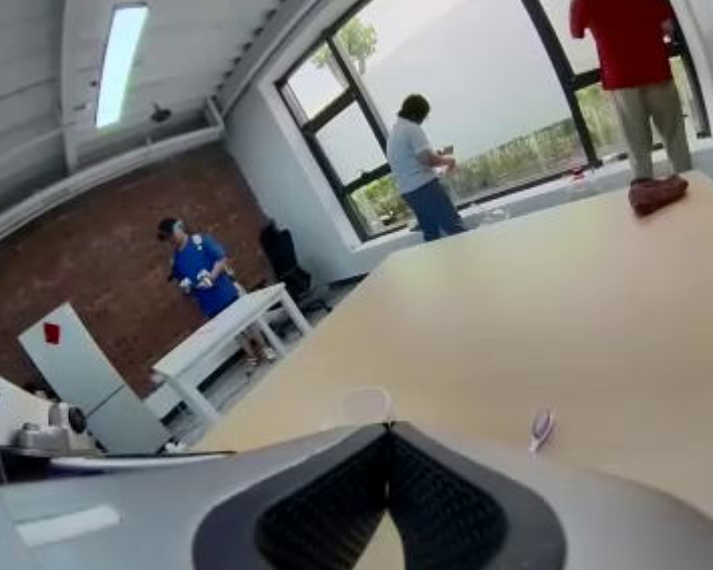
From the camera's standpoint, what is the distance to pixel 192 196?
3.282m

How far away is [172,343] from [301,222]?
194.9cm

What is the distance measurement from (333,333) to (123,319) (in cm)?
300.3

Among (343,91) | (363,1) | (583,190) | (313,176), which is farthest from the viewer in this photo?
(313,176)

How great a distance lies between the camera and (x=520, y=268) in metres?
0.520

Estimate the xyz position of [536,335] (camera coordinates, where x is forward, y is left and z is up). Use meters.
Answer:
(0.353, -0.234, -0.068)

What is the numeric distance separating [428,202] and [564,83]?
130.3 cm

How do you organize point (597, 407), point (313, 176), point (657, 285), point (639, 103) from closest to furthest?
point (597, 407)
point (657, 285)
point (639, 103)
point (313, 176)

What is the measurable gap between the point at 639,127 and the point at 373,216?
2.577 meters

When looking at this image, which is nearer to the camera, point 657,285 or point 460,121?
point 657,285

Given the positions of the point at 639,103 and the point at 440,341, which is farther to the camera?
the point at 639,103

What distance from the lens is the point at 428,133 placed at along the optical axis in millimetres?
2425

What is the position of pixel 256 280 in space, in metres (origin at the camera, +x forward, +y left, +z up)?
(3.706, 1.228, 0.047)

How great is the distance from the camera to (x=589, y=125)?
5.300 ft

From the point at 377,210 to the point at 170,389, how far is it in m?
2.816

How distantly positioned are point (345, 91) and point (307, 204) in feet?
4.160

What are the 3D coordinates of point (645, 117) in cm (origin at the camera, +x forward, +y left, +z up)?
(100.5, -143.2, 85.3)

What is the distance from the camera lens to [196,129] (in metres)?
3.254

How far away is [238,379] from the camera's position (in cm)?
274.8

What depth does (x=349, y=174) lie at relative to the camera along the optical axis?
124.25 inches

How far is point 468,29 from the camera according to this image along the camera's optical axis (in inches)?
68.61

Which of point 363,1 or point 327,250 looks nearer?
point 363,1

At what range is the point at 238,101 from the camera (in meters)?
3.087
